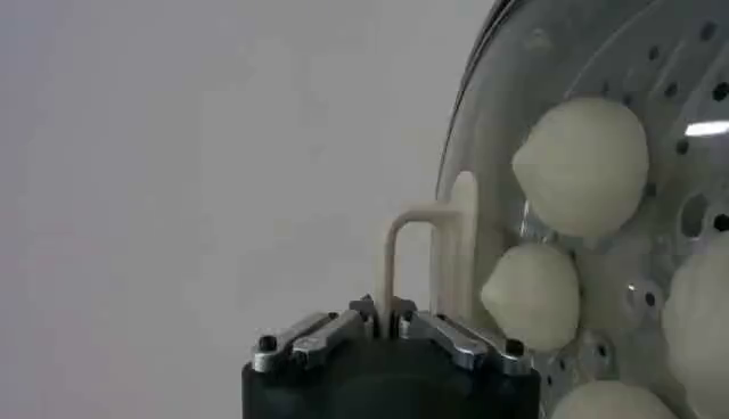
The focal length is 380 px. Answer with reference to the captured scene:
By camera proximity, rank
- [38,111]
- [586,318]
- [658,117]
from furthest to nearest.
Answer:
[38,111], [586,318], [658,117]

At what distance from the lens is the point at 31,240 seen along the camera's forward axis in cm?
48.5

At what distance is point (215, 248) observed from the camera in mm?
500

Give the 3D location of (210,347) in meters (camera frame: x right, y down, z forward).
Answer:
(-0.212, 0.192, 0.522)

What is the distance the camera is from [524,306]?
244 mm

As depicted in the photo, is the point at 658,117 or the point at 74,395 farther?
the point at 74,395

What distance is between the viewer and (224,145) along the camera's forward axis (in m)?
0.48

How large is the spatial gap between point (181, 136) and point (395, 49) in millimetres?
290

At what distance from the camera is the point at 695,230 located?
6.29 inches

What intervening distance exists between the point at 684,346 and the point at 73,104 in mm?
598

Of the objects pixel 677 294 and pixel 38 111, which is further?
pixel 38 111

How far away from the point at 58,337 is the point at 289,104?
44.5 centimetres

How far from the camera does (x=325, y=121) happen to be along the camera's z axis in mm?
478

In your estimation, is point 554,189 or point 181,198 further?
point 181,198

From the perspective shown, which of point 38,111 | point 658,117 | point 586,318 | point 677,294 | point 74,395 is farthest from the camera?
point 74,395

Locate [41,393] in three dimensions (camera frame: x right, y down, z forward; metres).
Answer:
(-0.440, 0.251, 0.514)

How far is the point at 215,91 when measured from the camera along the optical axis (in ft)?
1.53

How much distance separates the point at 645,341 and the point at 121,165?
1.802 feet

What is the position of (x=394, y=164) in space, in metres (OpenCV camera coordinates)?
(0.042, -0.059, 0.490)

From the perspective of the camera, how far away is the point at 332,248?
1.663 feet

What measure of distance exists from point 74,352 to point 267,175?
36.2cm

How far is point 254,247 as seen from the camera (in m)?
0.50

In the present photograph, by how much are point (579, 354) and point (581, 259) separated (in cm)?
6.1
